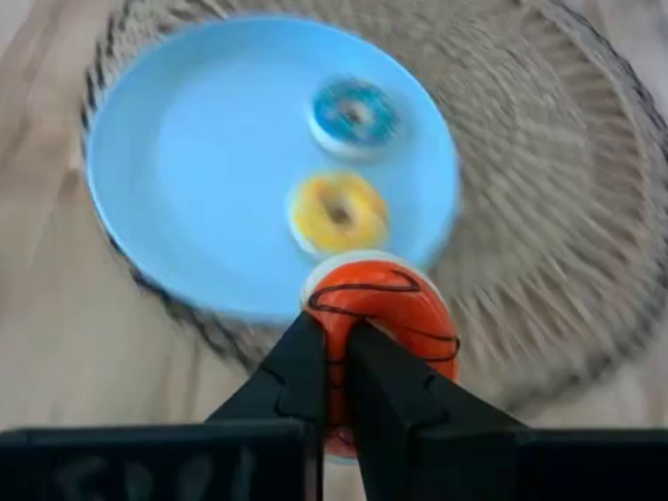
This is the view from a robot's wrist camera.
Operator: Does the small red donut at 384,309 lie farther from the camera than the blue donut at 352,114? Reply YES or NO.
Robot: NO
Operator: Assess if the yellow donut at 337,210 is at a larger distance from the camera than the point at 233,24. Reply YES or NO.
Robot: NO
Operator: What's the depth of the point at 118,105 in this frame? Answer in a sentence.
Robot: The point at 118,105 has a depth from the camera of 23.3cm.
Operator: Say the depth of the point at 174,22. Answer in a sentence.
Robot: In camera coordinates, the point at 174,22 has a depth of 28.7cm.
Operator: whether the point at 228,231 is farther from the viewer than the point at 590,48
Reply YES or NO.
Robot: NO
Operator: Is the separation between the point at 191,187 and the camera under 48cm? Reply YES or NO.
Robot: YES
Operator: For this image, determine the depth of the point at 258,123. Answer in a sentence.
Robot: The point at 258,123 is at a depth of 25.9cm.
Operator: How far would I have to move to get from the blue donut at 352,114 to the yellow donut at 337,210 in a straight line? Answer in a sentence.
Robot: Going straight from the blue donut at 352,114 to the yellow donut at 337,210 covers 6.5cm.
